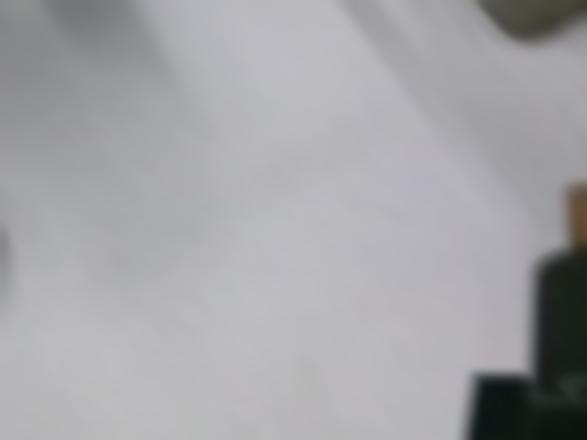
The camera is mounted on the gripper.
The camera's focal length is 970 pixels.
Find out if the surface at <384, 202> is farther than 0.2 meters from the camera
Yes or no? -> Yes
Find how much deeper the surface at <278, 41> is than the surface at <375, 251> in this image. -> About 0.045 meters
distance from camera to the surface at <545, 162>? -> About 0.235 meters
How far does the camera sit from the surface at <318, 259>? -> About 0.238 meters
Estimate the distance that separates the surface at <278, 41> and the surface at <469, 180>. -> About 0.074 meters
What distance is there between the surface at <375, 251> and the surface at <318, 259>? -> About 0.014 meters
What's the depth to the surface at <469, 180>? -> About 0.238 meters
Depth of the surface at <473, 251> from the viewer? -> About 0.227 meters
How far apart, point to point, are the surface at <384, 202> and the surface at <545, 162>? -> About 0.041 meters
